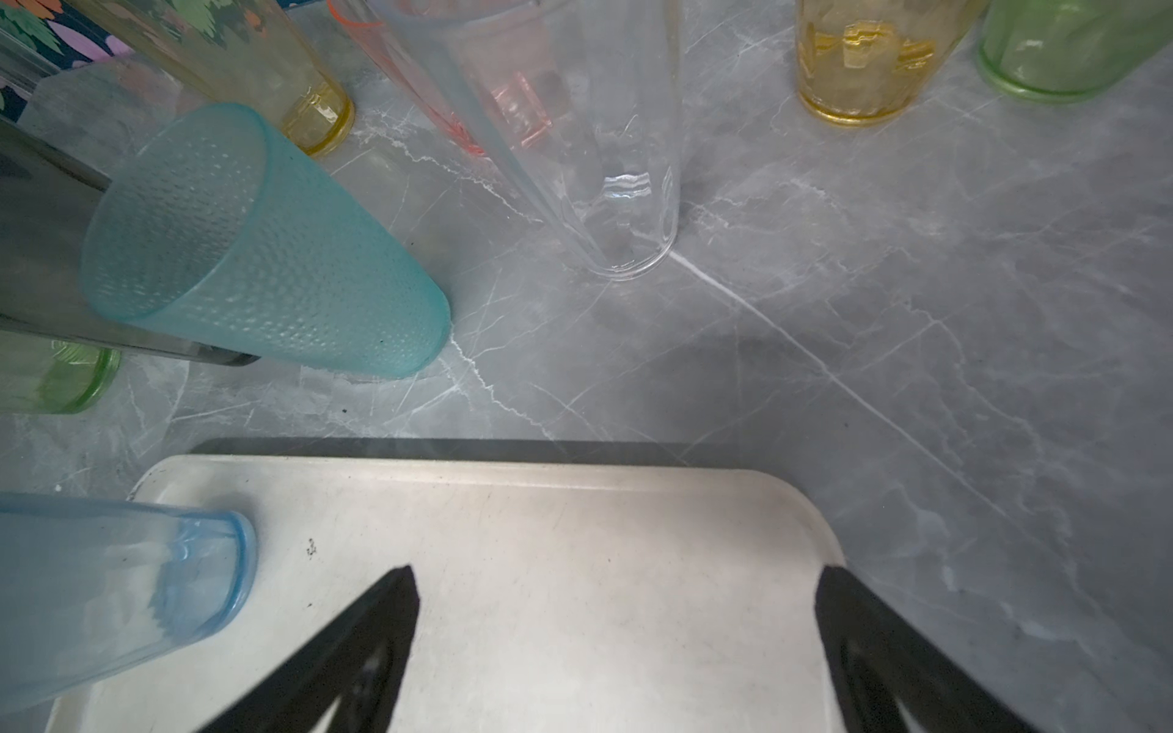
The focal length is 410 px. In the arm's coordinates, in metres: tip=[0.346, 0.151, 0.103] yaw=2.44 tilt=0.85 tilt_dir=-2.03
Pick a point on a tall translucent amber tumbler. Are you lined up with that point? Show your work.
Tall translucent amber tumbler: pixel (230, 47)
Going straight down, the gripper lands at: (663, 554)
Error right in the picture ≈ -0.236 m
Error up in the picture ≈ 0.260 m
Picture right, in the arm's axes = (cos(yaw), sin(yaw)) = (cos(2.44), sin(2.44)) = (-0.764, 0.645)
Picture up, in the arm's axes = (-sin(yaw), cos(yaw)) = (-0.645, -0.764)
Move = error right × picture right + error up × picture up = -0.236 × (-0.764, 0.645) + 0.260 × (-0.645, -0.764) = (0.013, -0.351) m
Target = tip + move = (0.346, 0.151) + (0.013, -0.351) = (0.359, -0.200) m
Distance to move = √(0.013² + (-0.351)²) = 0.351 m
Lined up (within 0.02 m)? 0.351 ≥ 0.02, so no
